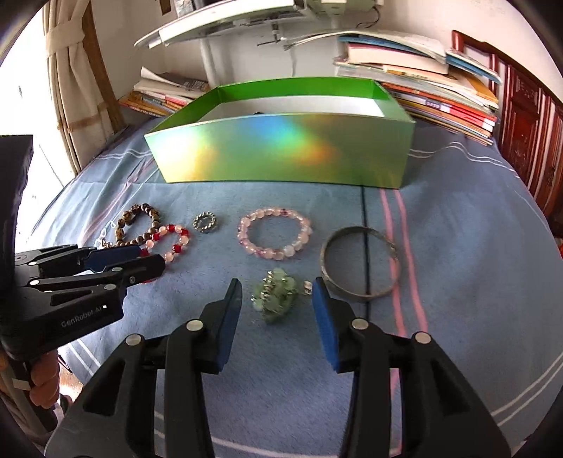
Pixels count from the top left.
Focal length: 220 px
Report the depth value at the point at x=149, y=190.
0.250 metres

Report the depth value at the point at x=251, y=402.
0.092 metres

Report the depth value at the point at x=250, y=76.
0.521 metres

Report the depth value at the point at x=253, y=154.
0.196 metres

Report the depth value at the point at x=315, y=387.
0.095 metres

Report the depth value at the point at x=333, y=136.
0.165 metres

